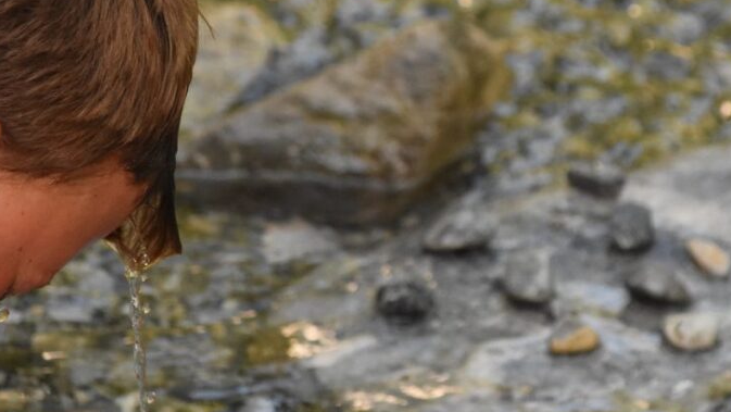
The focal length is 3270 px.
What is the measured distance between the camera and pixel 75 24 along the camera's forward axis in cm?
345

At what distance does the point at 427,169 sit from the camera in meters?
7.72

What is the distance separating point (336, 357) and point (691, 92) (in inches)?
100

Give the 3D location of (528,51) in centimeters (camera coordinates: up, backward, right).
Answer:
(41, -869, 43)

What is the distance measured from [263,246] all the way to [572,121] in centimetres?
132

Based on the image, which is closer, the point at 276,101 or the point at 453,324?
the point at 453,324

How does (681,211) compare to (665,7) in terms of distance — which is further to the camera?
(665,7)

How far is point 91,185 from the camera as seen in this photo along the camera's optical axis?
3.76 m

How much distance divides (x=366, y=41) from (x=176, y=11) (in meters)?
5.01

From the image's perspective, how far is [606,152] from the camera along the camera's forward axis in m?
7.82

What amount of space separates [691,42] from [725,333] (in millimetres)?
2761

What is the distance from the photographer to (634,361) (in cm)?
599

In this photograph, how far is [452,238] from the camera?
6.79 m

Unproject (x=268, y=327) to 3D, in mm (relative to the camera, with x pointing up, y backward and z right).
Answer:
(-234, -6310, -186)

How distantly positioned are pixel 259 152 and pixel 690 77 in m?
1.40

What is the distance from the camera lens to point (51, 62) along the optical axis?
344 cm

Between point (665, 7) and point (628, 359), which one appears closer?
point (628, 359)

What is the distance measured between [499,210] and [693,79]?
1509 millimetres

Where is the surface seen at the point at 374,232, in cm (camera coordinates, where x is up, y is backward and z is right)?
(-6, -725, 2)

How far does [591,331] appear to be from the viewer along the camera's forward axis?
19.9ft

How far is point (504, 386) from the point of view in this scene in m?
5.84
